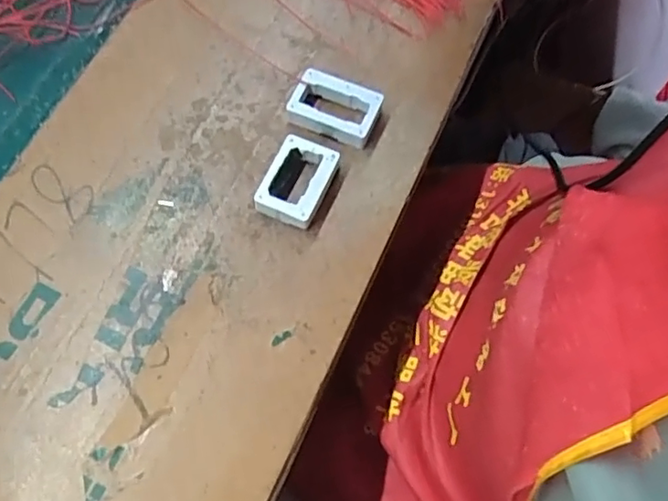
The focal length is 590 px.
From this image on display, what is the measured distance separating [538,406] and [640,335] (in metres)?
0.065

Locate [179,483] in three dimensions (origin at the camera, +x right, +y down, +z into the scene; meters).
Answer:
(-0.088, 0.133, 0.331)

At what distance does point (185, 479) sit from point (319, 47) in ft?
1.045

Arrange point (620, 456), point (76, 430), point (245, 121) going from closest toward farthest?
point (620, 456) → point (76, 430) → point (245, 121)

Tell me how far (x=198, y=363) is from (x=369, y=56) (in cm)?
26.1

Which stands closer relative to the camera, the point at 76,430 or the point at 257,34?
the point at 76,430

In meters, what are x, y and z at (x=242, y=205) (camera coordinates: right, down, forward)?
(-0.063, -0.031, 0.400)

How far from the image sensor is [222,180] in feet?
1.330

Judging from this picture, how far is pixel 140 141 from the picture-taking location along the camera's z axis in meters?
0.411

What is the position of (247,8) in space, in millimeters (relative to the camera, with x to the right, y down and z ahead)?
(-69, -190, 459)

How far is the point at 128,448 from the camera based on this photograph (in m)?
0.337

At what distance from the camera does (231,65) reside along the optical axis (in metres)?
0.441

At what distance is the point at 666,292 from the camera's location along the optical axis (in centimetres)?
24.4

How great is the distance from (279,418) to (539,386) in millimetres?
147

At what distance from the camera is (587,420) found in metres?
0.273

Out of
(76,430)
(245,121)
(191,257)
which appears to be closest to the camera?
(76,430)

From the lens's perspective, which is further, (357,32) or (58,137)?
(357,32)

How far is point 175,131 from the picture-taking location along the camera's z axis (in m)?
0.419

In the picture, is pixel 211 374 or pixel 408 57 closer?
pixel 211 374

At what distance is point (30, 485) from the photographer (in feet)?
1.068

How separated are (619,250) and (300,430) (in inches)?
7.74

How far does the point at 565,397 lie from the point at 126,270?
0.876 feet

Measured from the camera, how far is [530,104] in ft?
2.471
